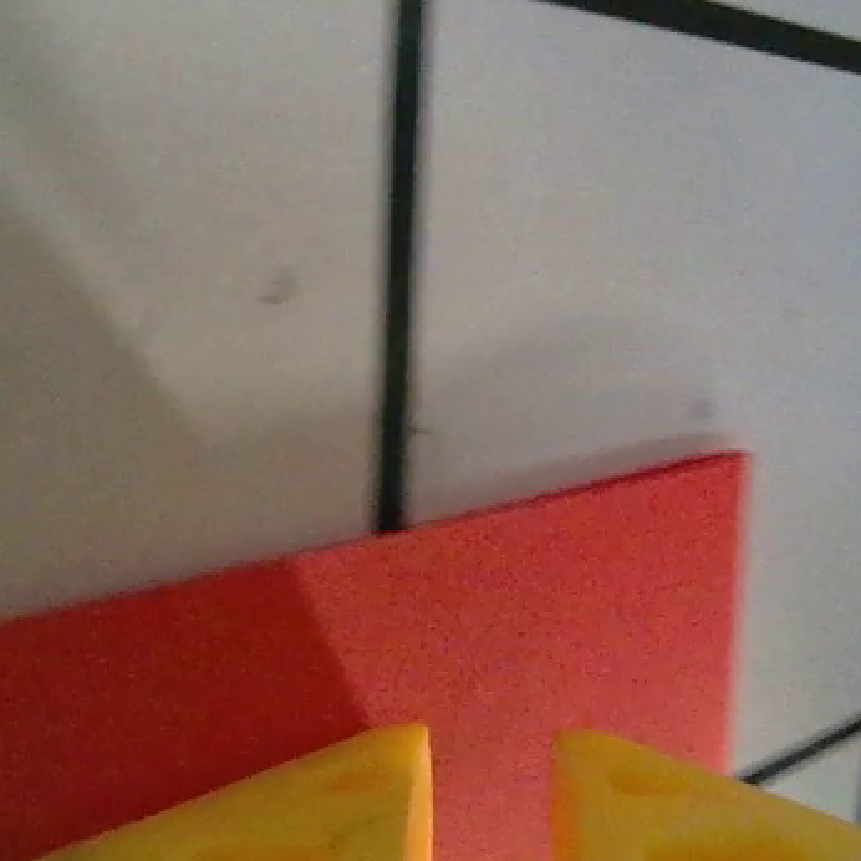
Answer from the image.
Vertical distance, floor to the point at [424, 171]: 0.0 inches
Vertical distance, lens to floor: 2.9 inches
